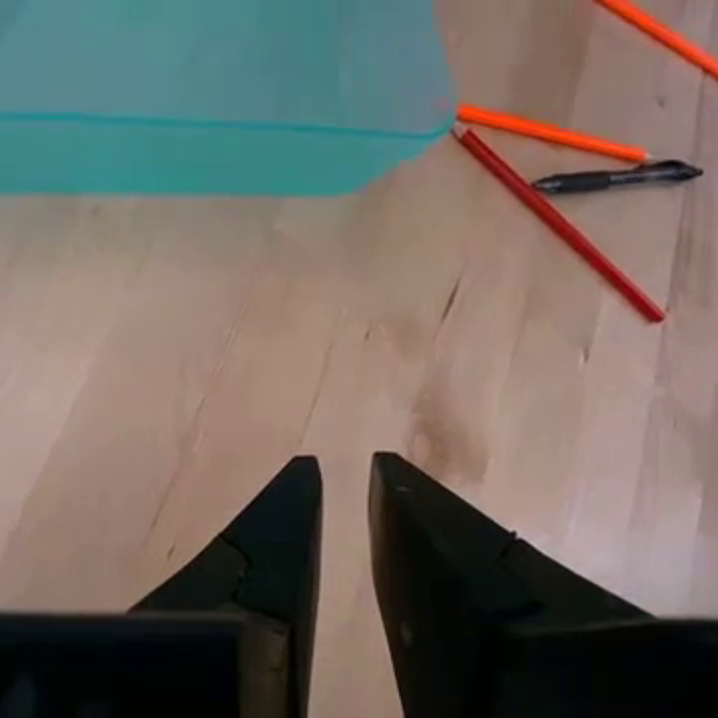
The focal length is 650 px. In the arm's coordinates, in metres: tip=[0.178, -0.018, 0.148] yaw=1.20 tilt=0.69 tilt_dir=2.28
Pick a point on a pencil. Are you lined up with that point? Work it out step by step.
Pencil: at (473, 142)
Going straight down, the gripper lands at: (154, 506)
Offset right in the image: about 0.165 m
Offset up in the image: about 0.197 m
Image right, in the arm's axes = (cos(yaw), sin(yaw)) = (cos(1.20), sin(1.20)) = (0.362, 0.932)
Image up, in the arm's axes = (-sin(yaw), cos(yaw)) = (-0.932, 0.362)
Move = offset right * image right + offset up * image up = 0.165 * (0.362, 0.932) + 0.197 * (-0.932, 0.362) = (-0.124, 0.225) m
Goal = tip + move = (0.178, -0.018) + (-0.124, 0.225) = (0.054, 0.207) m
Length of the move = sqrt((-0.124)^2 + 0.225^2) = 0.257 m
Lined up (within 0.02 m)? 0.257 >= 0.02, so no
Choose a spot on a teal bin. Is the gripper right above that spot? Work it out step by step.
Teal bin: at (20, 86)
Going straight down, the gripper lands at: (154, 506)
Offset right in the image: about -0.067 m
Offset up in the image: about 0.177 m
Image right, in the arm's axes = (cos(yaw), sin(yaw)) = (cos(1.20), sin(1.20)) = (0.362, 0.932)
Image up, in the arm's axes = (-sin(yaw), cos(yaw)) = (-0.932, 0.362)
Move = offset right * image right + offset up * image up = -0.067 * (0.362, 0.932) + 0.177 * (-0.932, 0.362) = (-0.189, 0.002) m
Goal = tip + move = (0.178, -0.018) + (-0.189, 0.002) = (-0.011, -0.016) m
Length of the move = sqrt((-0.189)^2 + 0.002^2) = 0.189 m
Lined up (within 0.02 m)? 0.189 >= 0.02, so no
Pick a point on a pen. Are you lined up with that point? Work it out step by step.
Pen: at (673, 170)
Going straight down, the gripper lands at: (154, 506)
Offset right in the image: about 0.317 m
Offset up in the image: about 0.211 m
Image right, in the arm's axes = (cos(yaw), sin(yaw)) = (cos(1.20), sin(1.20)) = (0.362, 0.932)
Image up, in the arm's axes = (-sin(yaw), cos(yaw)) = (-0.932, 0.362)
Move = offset right * image right + offset up * image up = 0.317 * (0.362, 0.932) + 0.211 * (-0.932, 0.362) = (-0.082, 0.372) m
Goal = tip + move = (0.178, -0.018) + (-0.082, 0.372) = (0.096, 0.354) m
Length of the move = sqrt((-0.082)^2 + 0.372^2) = 0.381 m
Lined up (within 0.02 m)? 0.381 >= 0.02, so no
